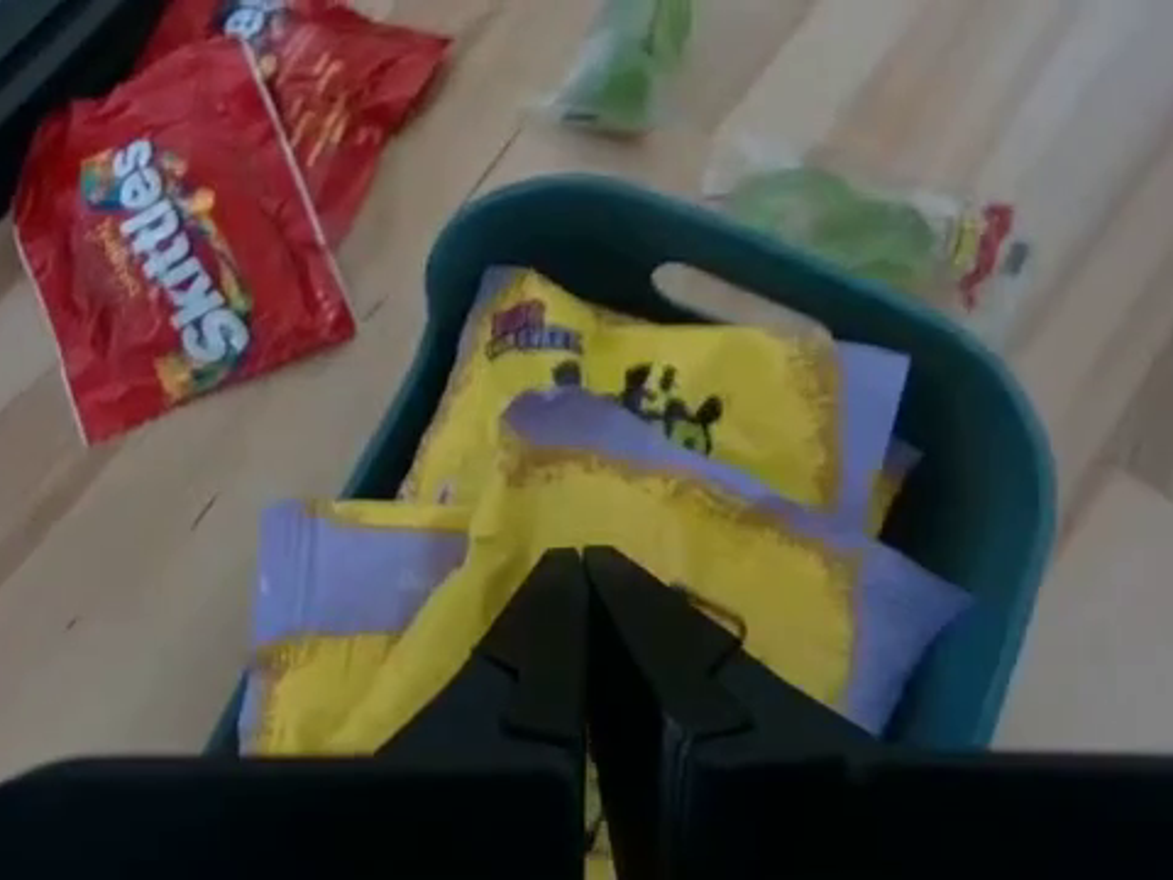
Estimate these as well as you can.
Query: What's the minimum gripper opening that fits around the red packet at pixel (189, 289) in m? No need to be exact.
Result: 0.07 m
Query: Can you see whether the red packet at pixel (189, 289) or the small teal bin is farther from the camera?
Result: the red packet
